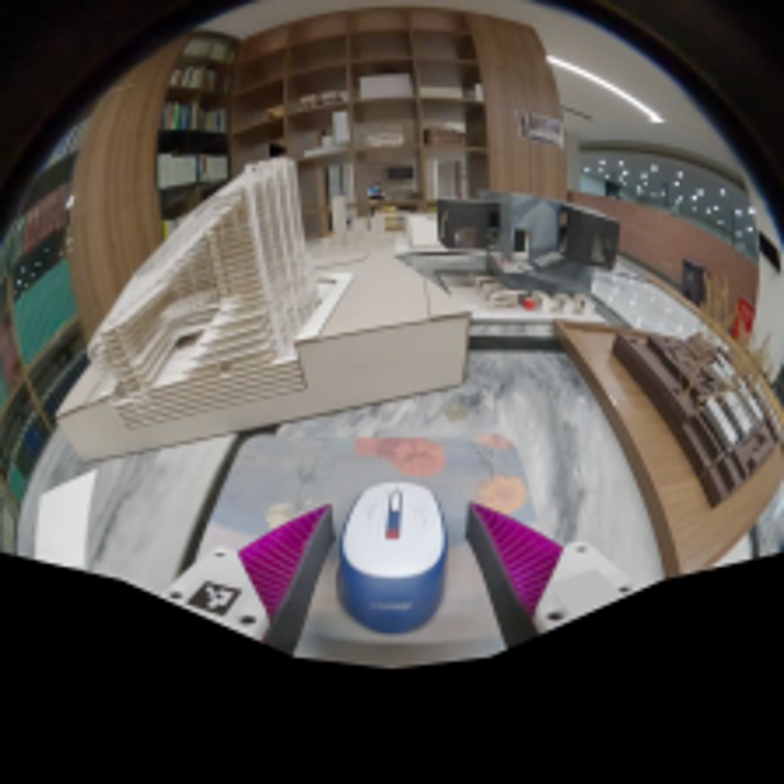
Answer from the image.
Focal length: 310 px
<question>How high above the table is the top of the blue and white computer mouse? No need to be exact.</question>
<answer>Around 4 cm</answer>
